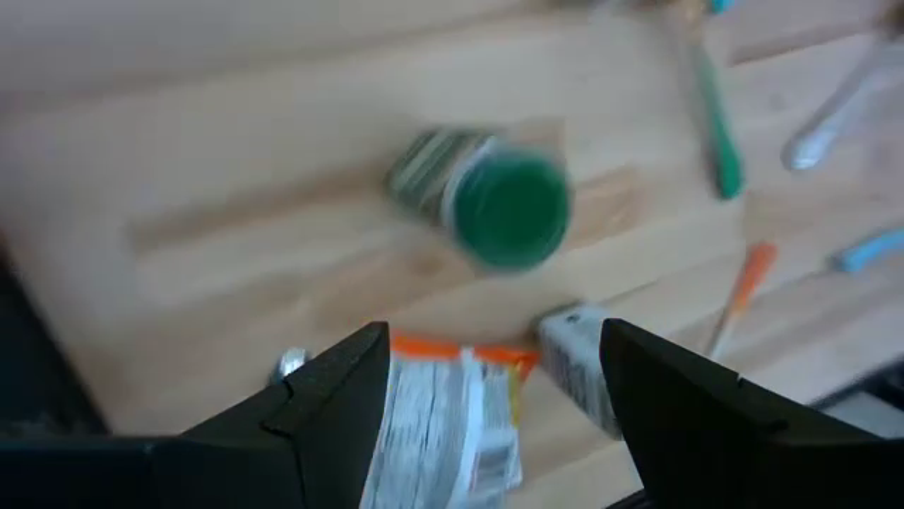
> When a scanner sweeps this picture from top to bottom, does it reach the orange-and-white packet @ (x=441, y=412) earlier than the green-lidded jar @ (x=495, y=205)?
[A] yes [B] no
B
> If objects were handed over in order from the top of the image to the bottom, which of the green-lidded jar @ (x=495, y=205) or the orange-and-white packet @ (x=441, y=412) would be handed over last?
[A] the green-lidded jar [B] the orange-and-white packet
B
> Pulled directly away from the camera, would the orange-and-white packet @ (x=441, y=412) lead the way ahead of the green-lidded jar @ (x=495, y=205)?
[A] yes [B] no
A
